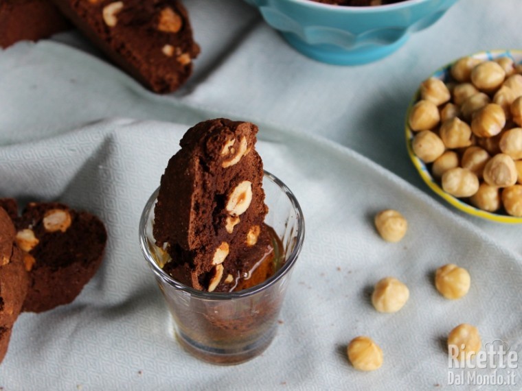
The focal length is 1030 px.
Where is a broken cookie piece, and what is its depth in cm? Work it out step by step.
Location: (213, 208)
Opposite edges: (208, 290), (219, 119)
Size in the image = sqrt((219 - 208)^2 + (290 - 119)^2) = 171 px
Actual size ≈ 5.4 cm
Distance = focal length * actual size / size in the image = 1030 * 5.4 / 171 = 32.5 cm
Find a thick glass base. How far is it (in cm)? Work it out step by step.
Location: (227, 352)
Opposite edges: (186, 350), (269, 345)
Size in the image = sqrt((269 - 186)^2 + (350 - 345)^2) = 83 px
Actual size ≈ 3.1 cm
Distance = focal length * actual size / size in the image = 1030 * 3.1 / 83 = 38.5 cm
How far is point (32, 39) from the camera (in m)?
0.476
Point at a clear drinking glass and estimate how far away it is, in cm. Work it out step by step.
Location: (238, 309)
Opposite edges: (189, 351), (294, 197)
Size in the image = sqrt((294 - 189)^2 + (351 - 197)^2) = 186 px
Actual size ≈ 6.6 cm
Distance = focal length * actual size / size in the image = 1030 * 6.6 / 186 = 36.5 cm
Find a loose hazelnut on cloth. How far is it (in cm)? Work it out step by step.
Location: (365, 354)
Opposite edges: (350, 341), (380, 367)
Size in the image = sqrt((380 - 350)^2 + (367 - 341)^2) = 40 px
Actual size ≈ 1.5 cm
Distance = focal length * actual size / size in the image = 1030 * 1.5 / 40 = 38.6 cm
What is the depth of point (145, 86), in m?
0.463
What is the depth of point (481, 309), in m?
0.399
